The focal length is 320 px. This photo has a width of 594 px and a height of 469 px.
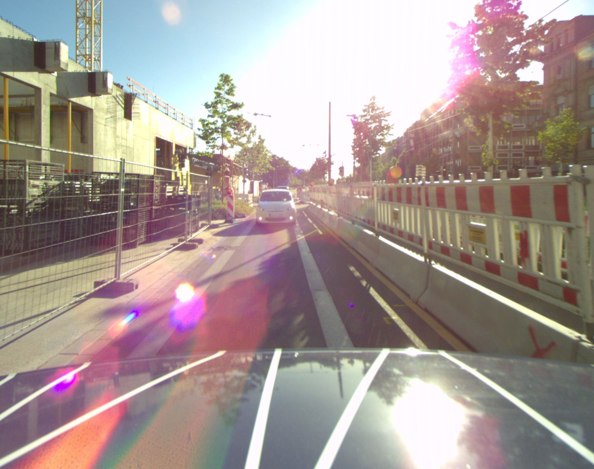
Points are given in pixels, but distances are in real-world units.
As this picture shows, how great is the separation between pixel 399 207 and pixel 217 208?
491 inches

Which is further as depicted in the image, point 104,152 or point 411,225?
point 104,152

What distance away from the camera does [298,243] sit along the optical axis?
31.2 feet

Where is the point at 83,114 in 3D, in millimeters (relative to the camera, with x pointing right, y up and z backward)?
(-14658, 8117, -20009)

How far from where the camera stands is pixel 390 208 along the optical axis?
578 centimetres

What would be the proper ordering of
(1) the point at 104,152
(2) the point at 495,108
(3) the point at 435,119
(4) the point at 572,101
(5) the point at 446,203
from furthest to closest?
(3) the point at 435,119, (4) the point at 572,101, (1) the point at 104,152, (2) the point at 495,108, (5) the point at 446,203

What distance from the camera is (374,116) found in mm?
15951

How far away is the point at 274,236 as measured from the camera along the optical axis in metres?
11.0

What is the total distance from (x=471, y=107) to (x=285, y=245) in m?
5.73

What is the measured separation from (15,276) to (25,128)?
2061 centimetres

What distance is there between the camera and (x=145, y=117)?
70.6 feet

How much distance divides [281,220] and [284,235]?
2849mm

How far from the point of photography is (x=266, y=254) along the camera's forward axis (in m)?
8.13

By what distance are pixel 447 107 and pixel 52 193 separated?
3261 inches

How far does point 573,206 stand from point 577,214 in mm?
759

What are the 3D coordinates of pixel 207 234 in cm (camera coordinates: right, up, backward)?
(-323, 1, -1137)

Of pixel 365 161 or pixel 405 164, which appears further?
pixel 405 164

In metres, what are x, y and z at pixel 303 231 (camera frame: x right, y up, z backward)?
(0.20, 0.16, -11.91)

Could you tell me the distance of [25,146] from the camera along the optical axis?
65.0ft

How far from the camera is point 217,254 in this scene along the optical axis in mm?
8355

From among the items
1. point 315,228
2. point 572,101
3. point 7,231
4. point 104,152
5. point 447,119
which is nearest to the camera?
point 7,231

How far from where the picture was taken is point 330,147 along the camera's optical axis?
30.5 metres

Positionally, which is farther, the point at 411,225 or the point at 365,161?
the point at 365,161
